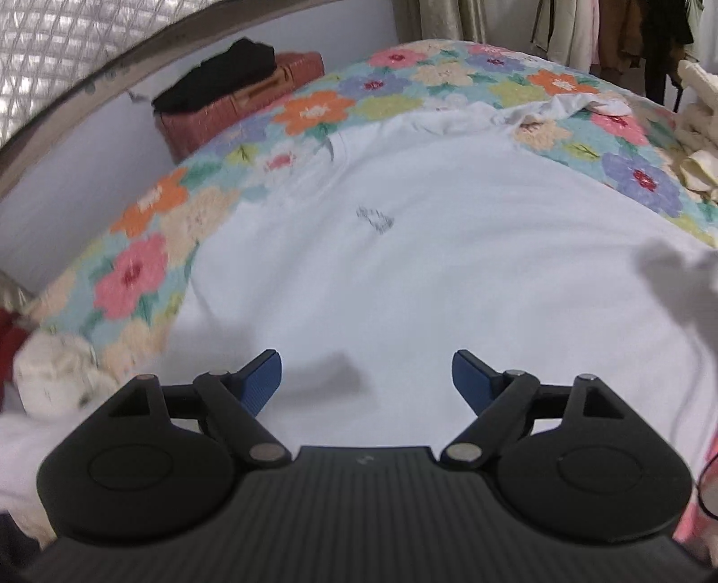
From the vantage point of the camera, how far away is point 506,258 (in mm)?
323

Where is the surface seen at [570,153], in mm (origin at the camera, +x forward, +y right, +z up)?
(422, 318, 200)

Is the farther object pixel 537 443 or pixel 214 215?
pixel 214 215

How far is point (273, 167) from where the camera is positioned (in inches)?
19.96

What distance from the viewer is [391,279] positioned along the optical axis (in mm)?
332

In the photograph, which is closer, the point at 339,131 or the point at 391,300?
the point at 391,300

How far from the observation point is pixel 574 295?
0.935ft

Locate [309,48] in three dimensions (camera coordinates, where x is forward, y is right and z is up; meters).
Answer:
(1.005, -0.204, 0.859)

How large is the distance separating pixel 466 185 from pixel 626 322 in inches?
9.89

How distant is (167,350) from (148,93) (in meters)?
0.815

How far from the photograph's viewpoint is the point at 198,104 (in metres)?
0.602

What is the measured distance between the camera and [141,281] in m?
0.415

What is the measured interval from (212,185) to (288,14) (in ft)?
2.723

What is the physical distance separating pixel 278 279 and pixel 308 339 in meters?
0.083

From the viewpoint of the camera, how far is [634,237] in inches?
12.22

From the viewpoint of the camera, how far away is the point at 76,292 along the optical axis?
420mm

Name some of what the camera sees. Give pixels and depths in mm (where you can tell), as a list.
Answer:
- white garment [404,252]: 350 mm
- crumpled white cloth [59,363]
- floral quilt [315,107]: 610 mm
- bed [557,80]: 600 mm

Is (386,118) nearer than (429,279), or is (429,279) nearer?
(429,279)
